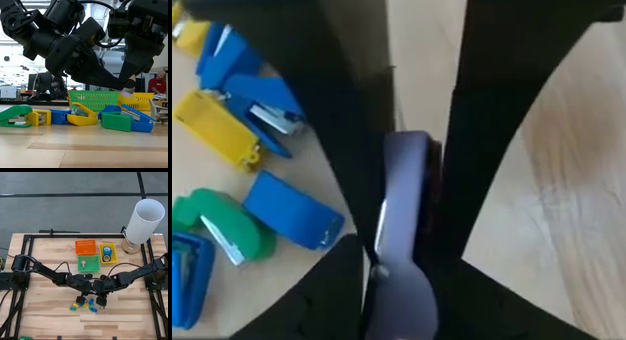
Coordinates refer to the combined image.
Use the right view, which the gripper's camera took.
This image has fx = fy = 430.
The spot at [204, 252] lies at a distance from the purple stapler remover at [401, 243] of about 11.3 cm.
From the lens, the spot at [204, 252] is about 17.0 cm away.
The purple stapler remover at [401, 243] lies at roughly 9.5 cm from the camera.
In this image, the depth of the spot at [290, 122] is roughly 17.3 cm.
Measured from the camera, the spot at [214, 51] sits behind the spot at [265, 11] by 10.8 cm.
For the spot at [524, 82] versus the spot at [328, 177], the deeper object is the spot at [328, 177].
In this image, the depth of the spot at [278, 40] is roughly 8.0 cm.
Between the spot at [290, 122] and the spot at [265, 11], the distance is 10.2 cm.
